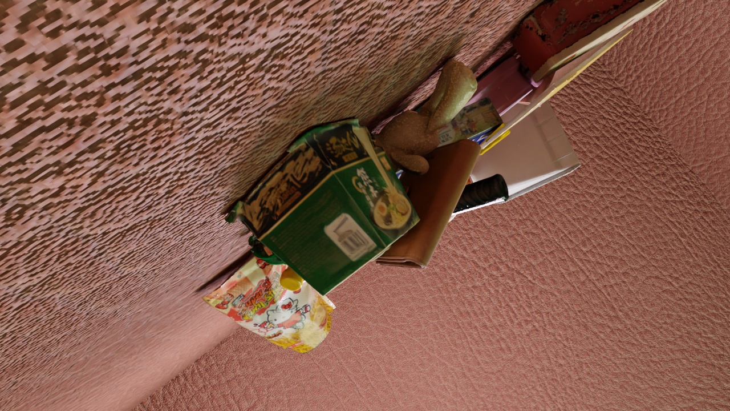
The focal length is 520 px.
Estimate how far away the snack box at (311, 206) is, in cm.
44.2
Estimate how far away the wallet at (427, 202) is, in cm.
52.4
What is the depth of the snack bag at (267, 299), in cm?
76.0
